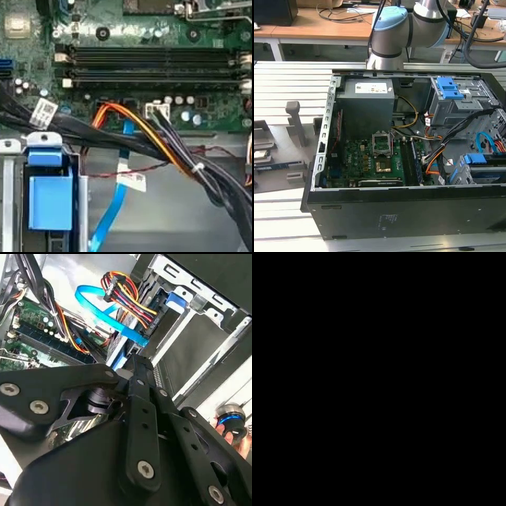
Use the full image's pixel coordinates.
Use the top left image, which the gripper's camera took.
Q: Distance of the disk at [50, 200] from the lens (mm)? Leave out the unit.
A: 209
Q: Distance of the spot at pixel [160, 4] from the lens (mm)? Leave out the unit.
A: 369
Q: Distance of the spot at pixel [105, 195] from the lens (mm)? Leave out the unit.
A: 365
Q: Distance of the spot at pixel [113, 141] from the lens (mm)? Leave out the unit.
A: 302
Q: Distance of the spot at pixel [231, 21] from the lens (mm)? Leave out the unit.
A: 371
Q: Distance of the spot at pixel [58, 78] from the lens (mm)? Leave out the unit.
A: 340
